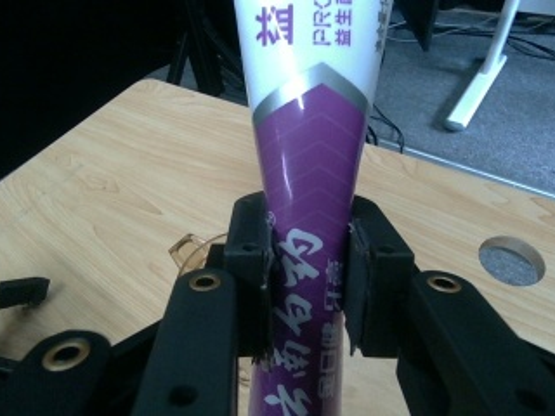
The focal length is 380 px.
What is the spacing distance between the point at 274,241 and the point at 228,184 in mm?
340

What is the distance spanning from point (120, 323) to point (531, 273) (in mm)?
358

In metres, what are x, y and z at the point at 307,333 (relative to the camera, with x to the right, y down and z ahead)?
(0.007, 0.029, 0.087)

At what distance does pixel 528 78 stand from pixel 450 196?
56.20 inches

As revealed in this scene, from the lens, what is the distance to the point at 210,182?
425 mm

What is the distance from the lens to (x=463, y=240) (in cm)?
34.4

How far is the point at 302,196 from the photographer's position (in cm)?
8.1

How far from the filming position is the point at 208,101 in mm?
532

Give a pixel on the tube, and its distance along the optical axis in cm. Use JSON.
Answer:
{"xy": [311, 163], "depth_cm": 7.9}

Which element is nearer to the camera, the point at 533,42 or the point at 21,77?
the point at 21,77

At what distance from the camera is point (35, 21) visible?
104.2 centimetres

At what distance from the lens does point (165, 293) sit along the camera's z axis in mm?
340

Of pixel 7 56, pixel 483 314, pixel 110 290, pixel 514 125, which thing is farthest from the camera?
pixel 514 125

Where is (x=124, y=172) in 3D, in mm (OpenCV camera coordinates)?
(-187, -43, 452)

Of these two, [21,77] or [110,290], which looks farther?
[21,77]

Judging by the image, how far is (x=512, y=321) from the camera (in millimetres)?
293

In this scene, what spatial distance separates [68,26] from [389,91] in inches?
45.81

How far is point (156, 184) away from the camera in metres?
0.43
